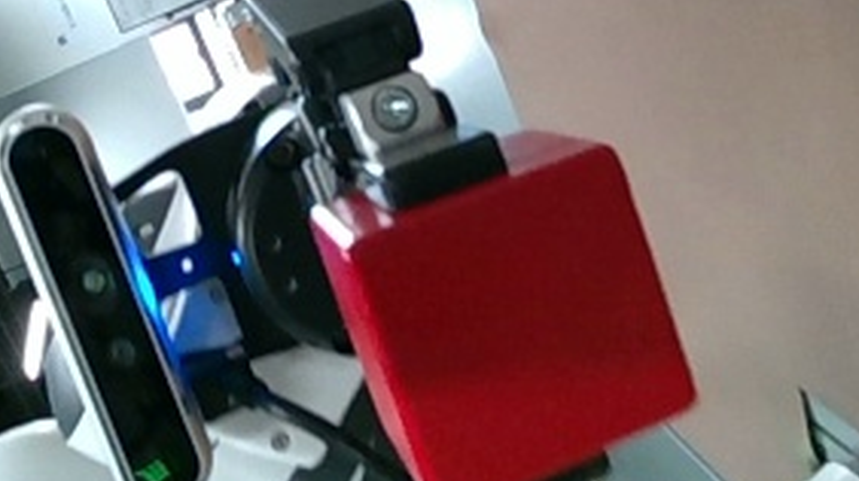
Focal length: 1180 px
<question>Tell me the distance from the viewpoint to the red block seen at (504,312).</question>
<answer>24.5 cm.</answer>
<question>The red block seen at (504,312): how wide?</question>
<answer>6.4 cm.</answer>
